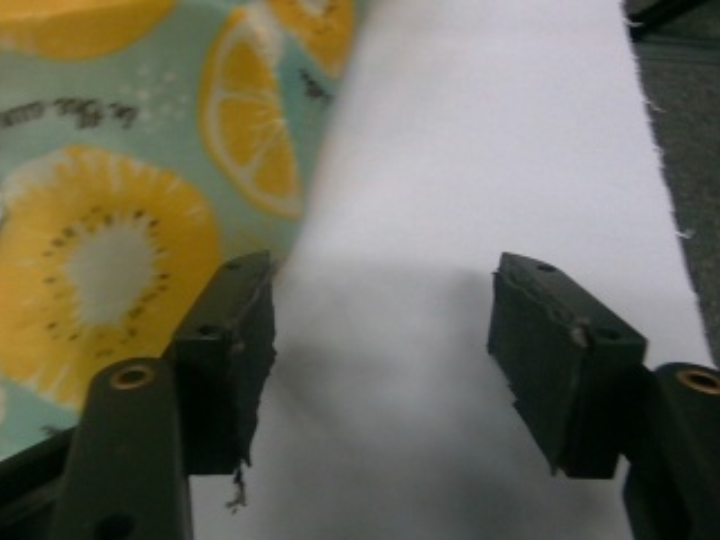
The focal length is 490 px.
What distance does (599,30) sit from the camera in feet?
0.564

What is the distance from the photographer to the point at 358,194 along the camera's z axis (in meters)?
0.136

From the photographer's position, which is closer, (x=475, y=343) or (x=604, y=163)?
(x=475, y=343)

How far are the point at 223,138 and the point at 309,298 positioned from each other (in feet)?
0.138

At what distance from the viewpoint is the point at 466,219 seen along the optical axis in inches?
5.24

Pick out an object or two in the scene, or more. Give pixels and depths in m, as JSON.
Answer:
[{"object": "printed cloth", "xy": [86, 226], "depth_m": 0.085}]

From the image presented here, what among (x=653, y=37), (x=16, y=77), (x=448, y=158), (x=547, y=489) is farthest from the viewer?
(x=653, y=37)

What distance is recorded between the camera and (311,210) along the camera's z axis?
0.434 ft

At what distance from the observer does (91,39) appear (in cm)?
8.3

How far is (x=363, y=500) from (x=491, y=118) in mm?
114

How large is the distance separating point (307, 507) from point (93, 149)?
81 millimetres

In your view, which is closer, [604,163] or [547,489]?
[547,489]

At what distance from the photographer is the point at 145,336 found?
0.092m

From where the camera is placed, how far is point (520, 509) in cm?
10.0

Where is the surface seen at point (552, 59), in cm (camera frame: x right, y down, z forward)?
(6.3, -7.0, 16.5)

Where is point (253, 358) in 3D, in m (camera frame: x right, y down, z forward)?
(-0.017, 0.014, 0.077)

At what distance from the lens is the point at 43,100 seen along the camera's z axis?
83 mm
